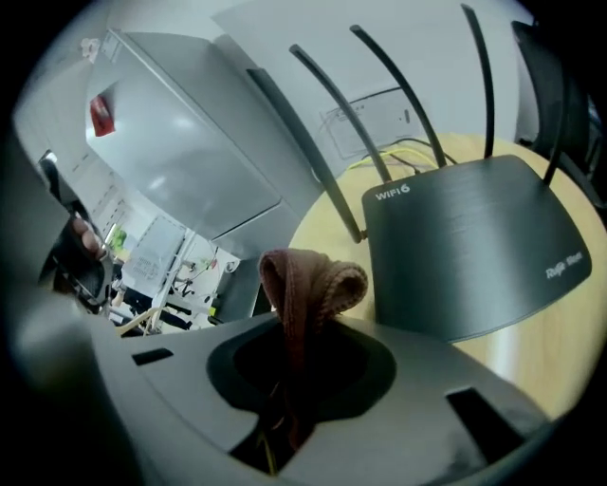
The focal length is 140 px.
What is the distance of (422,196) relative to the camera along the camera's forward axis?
0.123m

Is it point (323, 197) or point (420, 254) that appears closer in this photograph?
point (420, 254)

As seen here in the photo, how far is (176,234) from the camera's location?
0.818 metres

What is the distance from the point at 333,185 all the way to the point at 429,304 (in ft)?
0.401

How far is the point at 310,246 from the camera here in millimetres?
240

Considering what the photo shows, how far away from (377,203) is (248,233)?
1.797ft

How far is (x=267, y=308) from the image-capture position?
0.577 meters

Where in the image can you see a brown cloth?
[309,280]

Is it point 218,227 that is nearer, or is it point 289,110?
point 289,110

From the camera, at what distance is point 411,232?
0.374 ft

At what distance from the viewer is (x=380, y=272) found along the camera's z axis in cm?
11.2

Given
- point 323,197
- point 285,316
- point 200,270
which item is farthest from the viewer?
point 200,270

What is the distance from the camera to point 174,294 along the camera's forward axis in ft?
2.458

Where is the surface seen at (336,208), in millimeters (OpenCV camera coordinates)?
(31, -32, 138)

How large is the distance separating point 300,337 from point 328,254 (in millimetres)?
144

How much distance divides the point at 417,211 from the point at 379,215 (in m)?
0.039

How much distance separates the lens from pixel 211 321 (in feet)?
2.114

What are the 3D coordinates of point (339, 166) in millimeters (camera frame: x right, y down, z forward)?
(154, -337, 601)
